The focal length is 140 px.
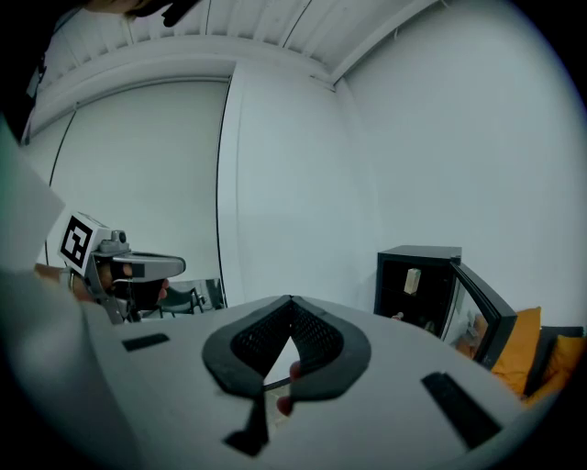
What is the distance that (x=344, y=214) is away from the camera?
1002 mm

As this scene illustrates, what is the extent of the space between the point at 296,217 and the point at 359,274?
72.0 centimetres

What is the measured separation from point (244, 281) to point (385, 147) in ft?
4.256

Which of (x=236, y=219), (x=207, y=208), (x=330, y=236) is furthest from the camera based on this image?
(x=330, y=236)

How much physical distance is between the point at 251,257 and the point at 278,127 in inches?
33.56

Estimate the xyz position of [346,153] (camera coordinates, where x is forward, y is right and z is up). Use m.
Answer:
(1.045, 0.450, 0.662)

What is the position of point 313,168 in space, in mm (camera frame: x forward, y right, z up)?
(897, 136, 434)

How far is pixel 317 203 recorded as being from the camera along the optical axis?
0.903 metres

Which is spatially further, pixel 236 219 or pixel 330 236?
pixel 330 236

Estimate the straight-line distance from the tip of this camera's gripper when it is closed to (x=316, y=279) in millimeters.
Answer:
842

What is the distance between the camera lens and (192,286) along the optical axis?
0.710 meters

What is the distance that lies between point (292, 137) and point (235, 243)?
78.0 cm

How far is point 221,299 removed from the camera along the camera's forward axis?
0.772 m

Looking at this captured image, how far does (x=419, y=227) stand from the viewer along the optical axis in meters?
0.687

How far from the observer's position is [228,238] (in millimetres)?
650

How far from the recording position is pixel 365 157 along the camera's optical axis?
38.03 inches

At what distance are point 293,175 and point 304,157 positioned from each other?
0.179 metres

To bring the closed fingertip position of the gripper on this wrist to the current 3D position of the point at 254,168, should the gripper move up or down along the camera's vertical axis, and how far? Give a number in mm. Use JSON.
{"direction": "up", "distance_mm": 411}

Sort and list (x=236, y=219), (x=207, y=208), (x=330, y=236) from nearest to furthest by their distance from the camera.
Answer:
(x=236, y=219), (x=207, y=208), (x=330, y=236)

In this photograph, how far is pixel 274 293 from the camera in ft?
2.498

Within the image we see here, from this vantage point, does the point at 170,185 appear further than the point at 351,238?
No

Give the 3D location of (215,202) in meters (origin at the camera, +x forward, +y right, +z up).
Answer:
(0.807, -0.501, 0.186)

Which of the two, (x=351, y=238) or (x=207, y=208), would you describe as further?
(x=351, y=238)

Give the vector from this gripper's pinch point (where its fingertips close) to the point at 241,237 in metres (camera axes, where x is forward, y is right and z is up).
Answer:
(0.587, -0.262, 0.023)

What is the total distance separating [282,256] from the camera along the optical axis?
2.587ft

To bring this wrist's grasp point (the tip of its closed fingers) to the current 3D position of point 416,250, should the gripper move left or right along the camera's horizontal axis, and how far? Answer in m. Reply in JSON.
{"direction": "right", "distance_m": 0.646}

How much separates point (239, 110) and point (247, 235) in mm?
796
